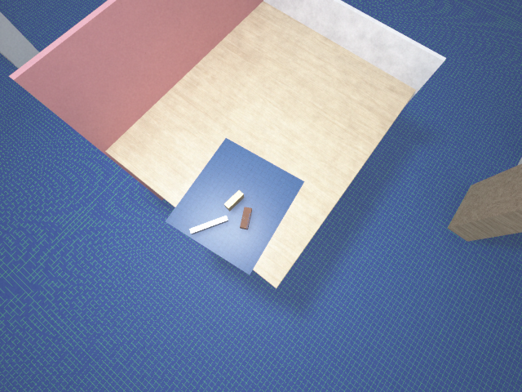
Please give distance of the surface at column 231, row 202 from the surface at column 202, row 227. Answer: ~0.145 metres
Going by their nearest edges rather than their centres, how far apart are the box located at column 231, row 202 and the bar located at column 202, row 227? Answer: ~0.024 metres
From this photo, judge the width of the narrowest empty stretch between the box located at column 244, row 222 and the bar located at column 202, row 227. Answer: ~0.052 metres
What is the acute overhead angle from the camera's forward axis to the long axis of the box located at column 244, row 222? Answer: ~8 deg
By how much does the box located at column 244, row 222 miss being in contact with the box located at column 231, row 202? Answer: ~0.034 metres
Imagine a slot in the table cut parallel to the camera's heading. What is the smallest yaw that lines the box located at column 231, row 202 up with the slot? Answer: ~41 deg
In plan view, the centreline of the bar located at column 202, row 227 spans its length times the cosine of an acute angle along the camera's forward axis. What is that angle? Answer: ~66 deg
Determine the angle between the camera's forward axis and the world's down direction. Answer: ~17 deg
